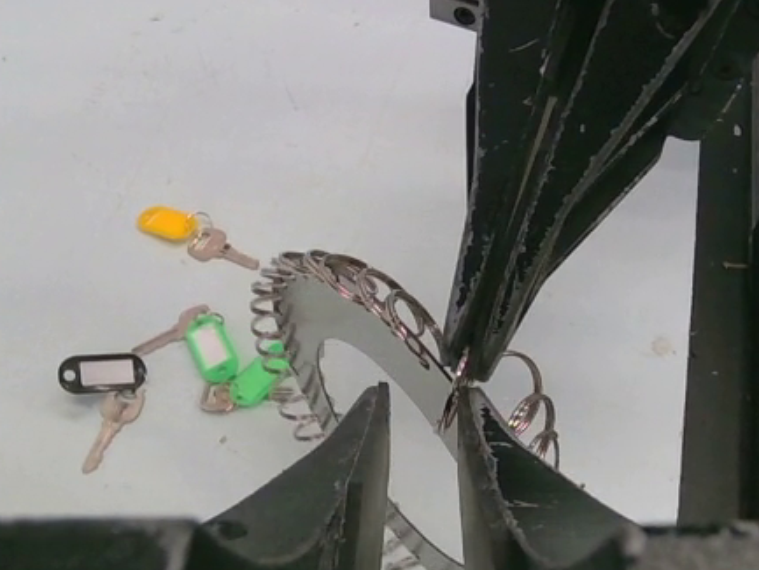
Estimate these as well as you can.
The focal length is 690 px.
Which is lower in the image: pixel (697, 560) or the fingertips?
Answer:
Pixel (697, 560).
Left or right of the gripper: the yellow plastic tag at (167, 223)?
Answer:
Left.
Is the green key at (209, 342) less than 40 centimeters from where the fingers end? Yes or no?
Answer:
Yes.
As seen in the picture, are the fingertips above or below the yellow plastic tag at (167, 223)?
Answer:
Below.
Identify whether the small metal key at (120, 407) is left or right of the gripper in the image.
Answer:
Left.
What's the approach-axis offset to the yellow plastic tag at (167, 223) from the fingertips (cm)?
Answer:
26.5 centimeters.
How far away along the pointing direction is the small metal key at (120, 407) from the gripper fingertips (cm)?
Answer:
13.3 centimeters.
